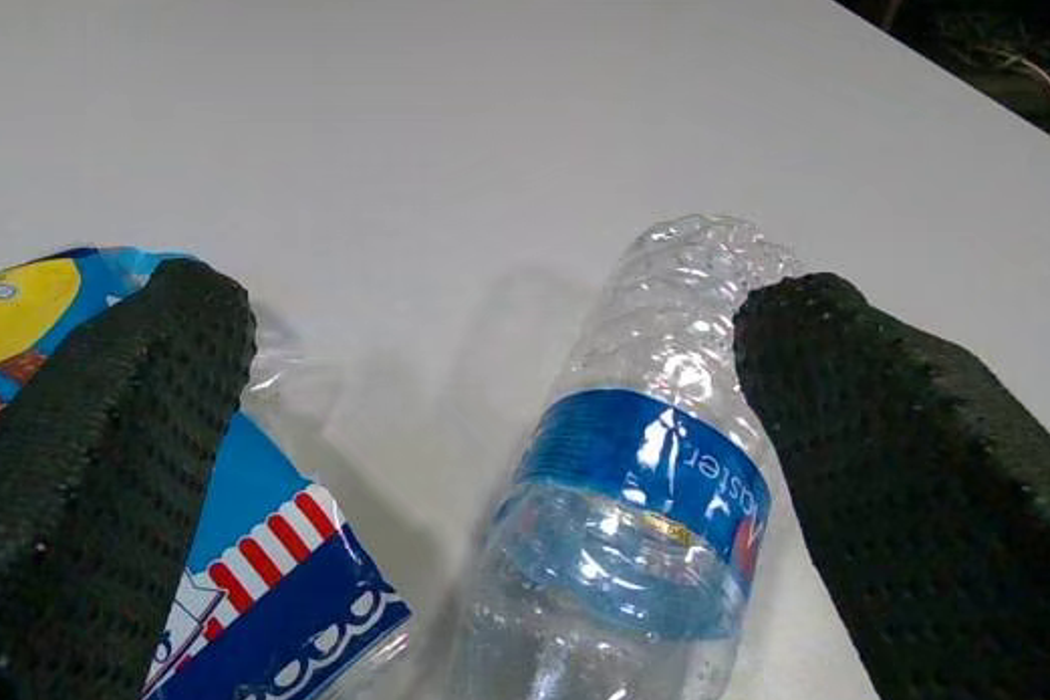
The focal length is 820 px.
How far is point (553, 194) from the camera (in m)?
0.315
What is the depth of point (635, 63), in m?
0.431
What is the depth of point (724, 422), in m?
0.158
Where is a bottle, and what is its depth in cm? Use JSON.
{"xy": [609, 590], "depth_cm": 13.4}
